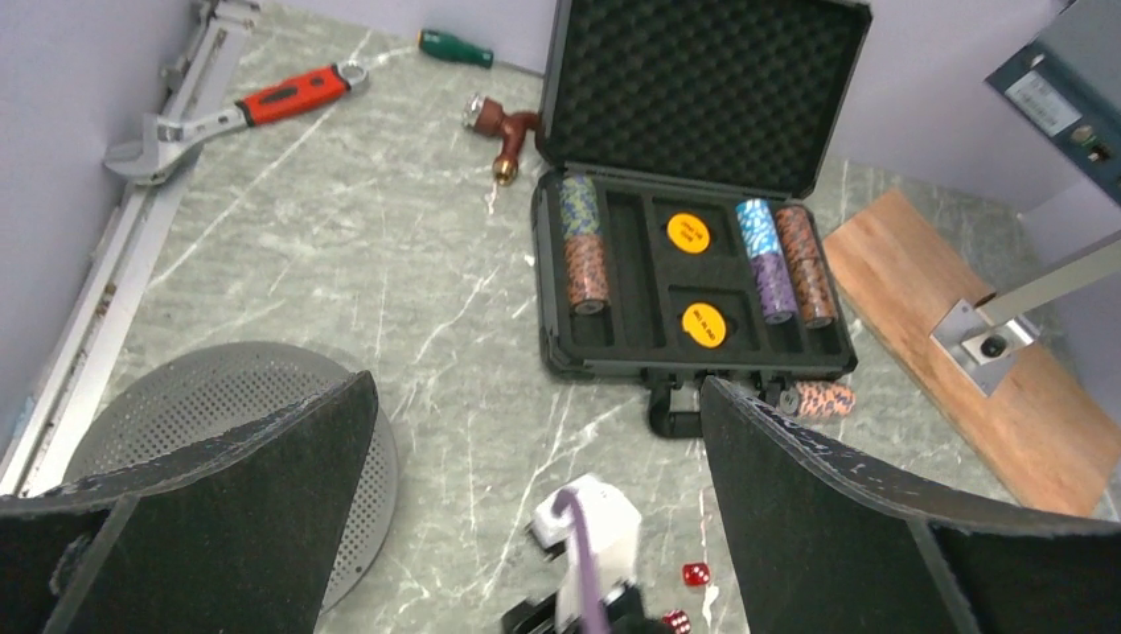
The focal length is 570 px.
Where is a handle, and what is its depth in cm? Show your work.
Position in the image: (313, 89)
Endpoints: (244, 113), (344, 79)
Apparent size = sqrt((344 - 244)**2 + (113 - 79)**2) = 106 px
Actual size ~ 10.3 cm
Depth = focal length * actual size / apparent size = 570 * 10.3 / 106 = 55.4 cm
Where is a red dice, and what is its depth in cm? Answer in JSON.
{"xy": [694, 571], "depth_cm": 49.6}
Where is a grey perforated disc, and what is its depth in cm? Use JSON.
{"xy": [228, 383], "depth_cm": 39.4}
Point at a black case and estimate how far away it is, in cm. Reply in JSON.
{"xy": [698, 85], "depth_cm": 60.5}
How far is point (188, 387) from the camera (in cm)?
38.6
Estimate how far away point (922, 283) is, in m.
0.737
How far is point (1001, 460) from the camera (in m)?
0.653
